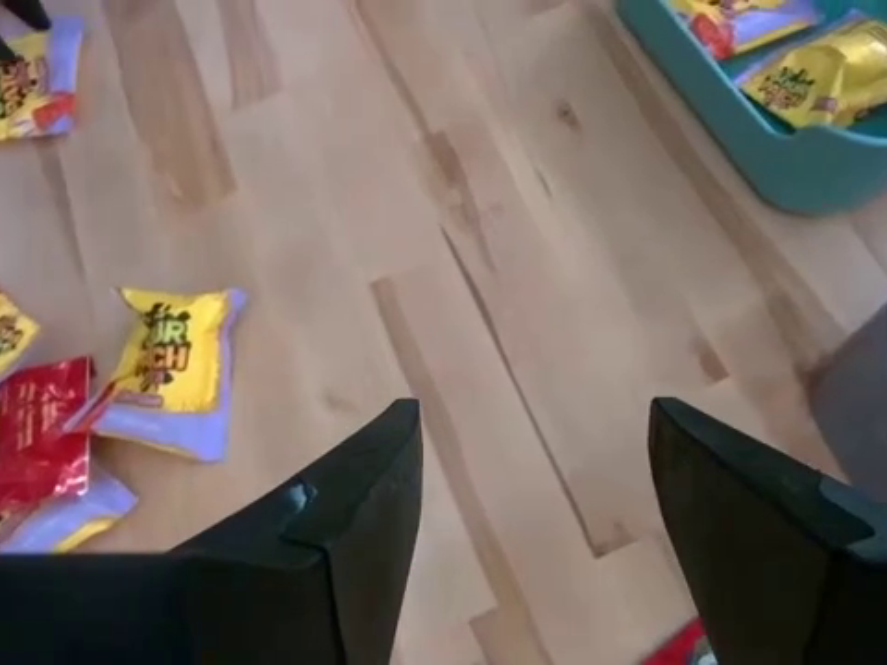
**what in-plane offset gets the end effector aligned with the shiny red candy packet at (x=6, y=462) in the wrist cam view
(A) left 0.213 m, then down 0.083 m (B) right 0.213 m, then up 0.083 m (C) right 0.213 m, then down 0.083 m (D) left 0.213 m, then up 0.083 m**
A

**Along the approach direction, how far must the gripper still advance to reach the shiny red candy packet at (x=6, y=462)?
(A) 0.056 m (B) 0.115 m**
B

